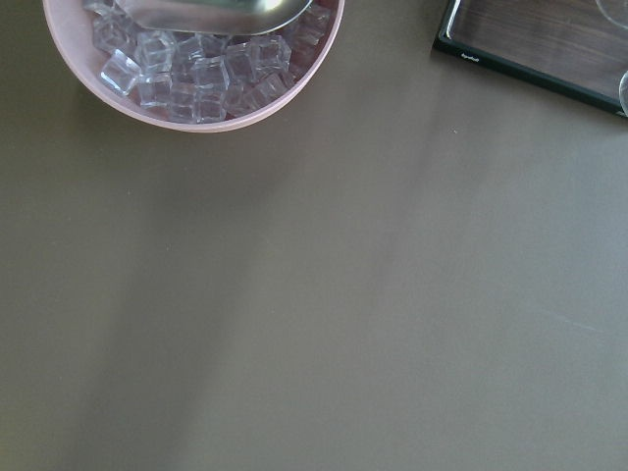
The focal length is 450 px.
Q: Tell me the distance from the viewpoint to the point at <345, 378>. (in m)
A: 0.384 metres
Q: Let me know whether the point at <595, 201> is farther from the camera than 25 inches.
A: No
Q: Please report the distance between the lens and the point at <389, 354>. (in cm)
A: 38.6 centimetres
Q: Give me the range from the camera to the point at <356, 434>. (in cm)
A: 38.2 centimetres
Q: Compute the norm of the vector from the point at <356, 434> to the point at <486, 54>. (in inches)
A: 13.4 inches
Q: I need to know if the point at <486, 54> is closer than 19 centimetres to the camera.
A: No
